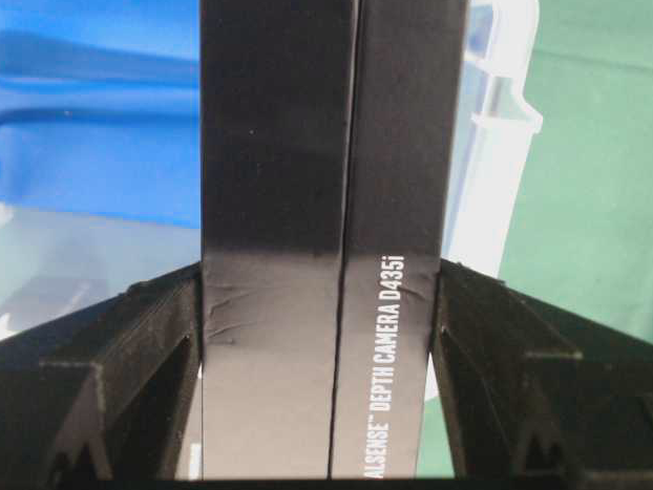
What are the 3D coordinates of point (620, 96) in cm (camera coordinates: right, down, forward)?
(18.3, -9.3, 42.6)

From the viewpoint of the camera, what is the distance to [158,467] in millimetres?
118

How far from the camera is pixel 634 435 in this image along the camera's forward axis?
0.258 feet

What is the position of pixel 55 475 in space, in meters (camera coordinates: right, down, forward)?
(-0.032, 0.027, 0.080)

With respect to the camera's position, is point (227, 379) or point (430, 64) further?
point (227, 379)

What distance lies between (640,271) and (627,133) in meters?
0.096

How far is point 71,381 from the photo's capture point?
8.8 centimetres

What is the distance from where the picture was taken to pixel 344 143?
0.128 meters

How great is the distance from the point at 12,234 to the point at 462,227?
0.995 feet

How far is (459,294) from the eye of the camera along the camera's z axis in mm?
125

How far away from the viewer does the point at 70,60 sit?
15.64 inches

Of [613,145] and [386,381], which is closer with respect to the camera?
[386,381]

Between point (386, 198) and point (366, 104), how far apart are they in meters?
0.019

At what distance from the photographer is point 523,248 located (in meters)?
0.460

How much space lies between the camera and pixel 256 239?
0.447 feet

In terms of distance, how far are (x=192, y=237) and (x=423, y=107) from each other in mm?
327

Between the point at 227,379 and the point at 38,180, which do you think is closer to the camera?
the point at 227,379

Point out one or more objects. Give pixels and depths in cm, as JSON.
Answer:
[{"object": "box", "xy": [302, 151], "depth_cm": 12.9}]
